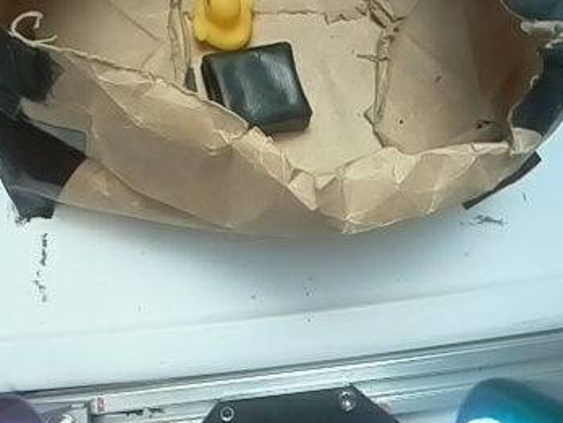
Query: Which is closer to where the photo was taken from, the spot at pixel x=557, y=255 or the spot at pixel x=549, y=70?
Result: The spot at pixel x=549, y=70 is the nearer one.
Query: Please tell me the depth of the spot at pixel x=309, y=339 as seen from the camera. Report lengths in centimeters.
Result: I'd say 28.0 centimeters.
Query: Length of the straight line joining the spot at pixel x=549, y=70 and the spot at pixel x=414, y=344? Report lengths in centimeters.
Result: About 15.5 centimeters apart.
